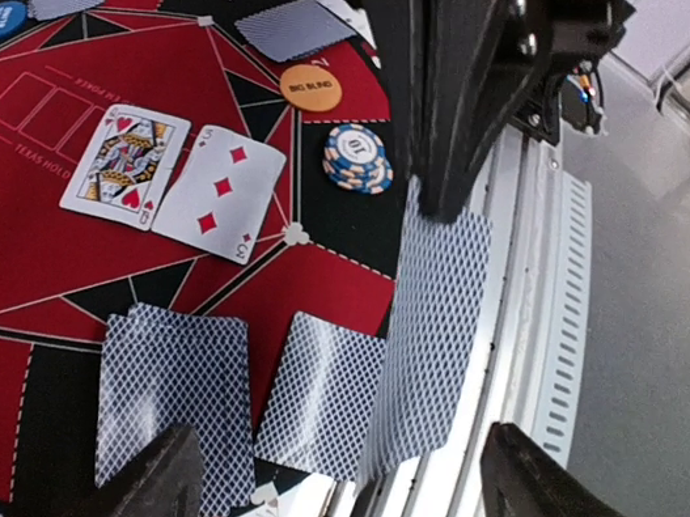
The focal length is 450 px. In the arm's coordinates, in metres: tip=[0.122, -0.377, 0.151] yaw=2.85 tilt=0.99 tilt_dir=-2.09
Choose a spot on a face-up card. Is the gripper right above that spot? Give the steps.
Face-up card: pixel (125, 169)
Where the gripper would land: (259, 447)
Gap right in the image ≈ -0.096 m
Gap up in the image ≈ 0.153 m
Image right, in the arm's axes = (cos(yaw), sin(yaw)) = (cos(2.85), sin(2.85)) = (-0.958, 0.287)
Image up, in the arm's axes = (-sin(yaw), cos(yaw)) = (-0.287, -0.958)
Move = gap right × image right + gap up × image up = -0.096 × (-0.958, 0.287) + 0.153 × (-0.287, -0.958) = (0.048, -0.174) m
New position = tip + move = (0.122, -0.377) + (0.048, -0.174) = (0.170, -0.551) m
Distance to move = √(0.048² + (-0.174)²) = 0.180 m
Lined up (within 0.02 m)? 0.180 ≥ 0.02, so no
